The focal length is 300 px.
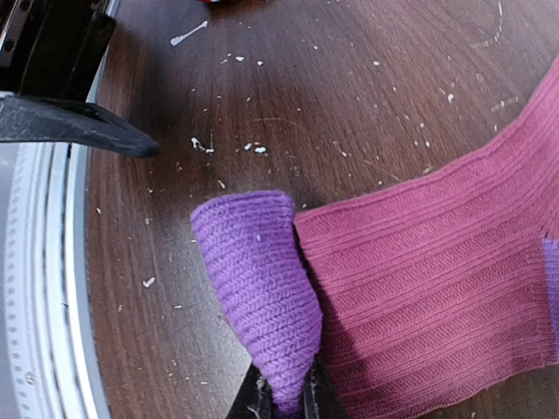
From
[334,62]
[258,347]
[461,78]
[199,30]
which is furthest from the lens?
[199,30]

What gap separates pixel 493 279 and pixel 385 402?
0.188 feet

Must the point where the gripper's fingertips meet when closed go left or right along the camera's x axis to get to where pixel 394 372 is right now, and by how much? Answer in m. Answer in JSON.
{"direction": "right", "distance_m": 0.035}

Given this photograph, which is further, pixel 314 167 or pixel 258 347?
pixel 314 167

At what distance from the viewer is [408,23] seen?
130mm

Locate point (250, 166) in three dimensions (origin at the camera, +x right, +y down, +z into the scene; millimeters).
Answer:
(-15, -19, 133)

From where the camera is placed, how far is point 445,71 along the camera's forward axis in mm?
117

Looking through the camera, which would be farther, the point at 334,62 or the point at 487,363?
the point at 334,62

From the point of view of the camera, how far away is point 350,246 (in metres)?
0.10

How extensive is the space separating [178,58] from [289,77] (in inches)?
3.51

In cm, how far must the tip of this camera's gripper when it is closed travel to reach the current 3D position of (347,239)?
4.9

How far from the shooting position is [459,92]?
0.368 ft

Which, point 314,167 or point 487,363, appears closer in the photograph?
point 487,363

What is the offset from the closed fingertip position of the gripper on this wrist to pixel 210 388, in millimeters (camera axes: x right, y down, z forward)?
(-33, 23, 17)

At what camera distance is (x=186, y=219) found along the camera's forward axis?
136mm

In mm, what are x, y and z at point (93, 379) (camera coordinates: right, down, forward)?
(-111, 101, 129)

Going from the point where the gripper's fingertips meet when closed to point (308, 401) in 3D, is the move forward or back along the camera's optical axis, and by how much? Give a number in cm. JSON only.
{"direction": "back", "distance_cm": 2.7}

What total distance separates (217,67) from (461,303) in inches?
6.70

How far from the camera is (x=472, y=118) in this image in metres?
0.11

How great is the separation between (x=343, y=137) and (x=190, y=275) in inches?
3.57

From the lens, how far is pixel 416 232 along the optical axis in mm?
97

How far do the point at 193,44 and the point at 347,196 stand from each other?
151 mm

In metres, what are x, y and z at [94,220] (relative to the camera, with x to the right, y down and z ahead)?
(-0.117, 0.008, 0.158)

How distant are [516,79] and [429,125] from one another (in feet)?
0.19

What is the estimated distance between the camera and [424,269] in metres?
0.09

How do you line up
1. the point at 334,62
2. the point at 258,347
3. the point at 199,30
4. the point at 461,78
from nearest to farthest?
the point at 258,347, the point at 461,78, the point at 334,62, the point at 199,30

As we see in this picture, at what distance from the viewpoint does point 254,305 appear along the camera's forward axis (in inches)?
3.03
